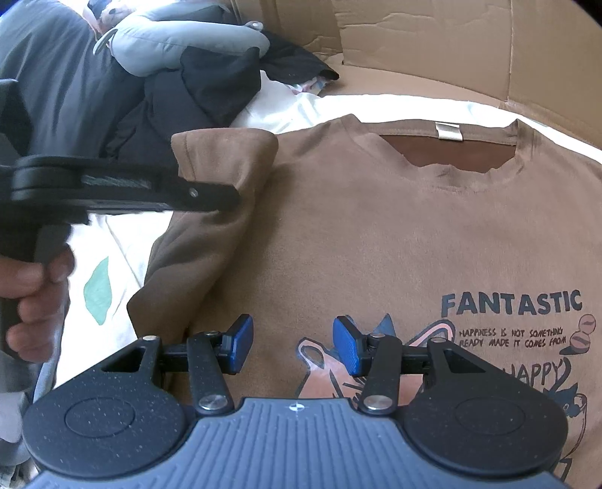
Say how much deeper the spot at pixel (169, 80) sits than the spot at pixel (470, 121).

Estimated 4.9 cm.

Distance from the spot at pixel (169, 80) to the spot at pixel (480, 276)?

Looks like 39.7 cm.

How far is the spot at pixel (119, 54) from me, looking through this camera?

Depth: 27.2 cm.

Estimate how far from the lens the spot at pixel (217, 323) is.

Roughly 19.0 cm from the viewpoint.

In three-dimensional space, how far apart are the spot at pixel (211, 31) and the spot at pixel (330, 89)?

approx 20.9 cm

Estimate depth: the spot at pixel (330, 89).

Around 38.9 cm.

